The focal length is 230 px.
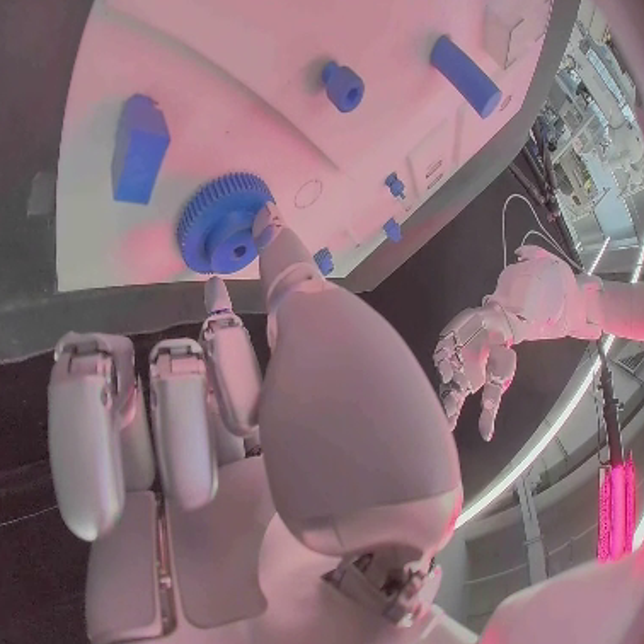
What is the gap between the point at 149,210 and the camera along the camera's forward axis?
84mm

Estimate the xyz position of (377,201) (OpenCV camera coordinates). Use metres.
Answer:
(0.063, -0.104, 0.237)

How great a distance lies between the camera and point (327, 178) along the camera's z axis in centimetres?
15.5

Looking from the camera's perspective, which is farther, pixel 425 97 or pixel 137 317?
pixel 137 317

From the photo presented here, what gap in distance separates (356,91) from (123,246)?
125 mm

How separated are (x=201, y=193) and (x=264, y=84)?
0.178 feet

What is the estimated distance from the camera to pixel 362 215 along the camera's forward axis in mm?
244

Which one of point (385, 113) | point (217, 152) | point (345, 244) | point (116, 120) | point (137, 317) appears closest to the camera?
point (116, 120)

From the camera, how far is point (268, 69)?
0.060 metres

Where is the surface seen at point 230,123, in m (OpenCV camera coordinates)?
(-0.037, -0.069, 0.079)

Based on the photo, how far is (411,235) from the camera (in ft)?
1.604

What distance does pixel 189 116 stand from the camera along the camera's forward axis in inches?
2.56

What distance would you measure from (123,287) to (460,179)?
496mm

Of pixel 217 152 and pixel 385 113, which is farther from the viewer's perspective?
pixel 385 113

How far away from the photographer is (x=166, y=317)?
0.562 ft

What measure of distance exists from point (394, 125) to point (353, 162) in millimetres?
34

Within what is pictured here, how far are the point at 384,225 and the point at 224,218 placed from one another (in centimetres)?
25.9

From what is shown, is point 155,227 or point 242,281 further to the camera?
point 242,281

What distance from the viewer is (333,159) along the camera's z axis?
4.84 inches

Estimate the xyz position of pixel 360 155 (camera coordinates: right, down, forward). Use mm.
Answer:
(27, -86, 135)

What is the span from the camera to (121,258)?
3.63 inches

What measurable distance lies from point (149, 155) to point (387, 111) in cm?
12.5

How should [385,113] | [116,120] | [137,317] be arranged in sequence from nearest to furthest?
[116,120]
[385,113]
[137,317]
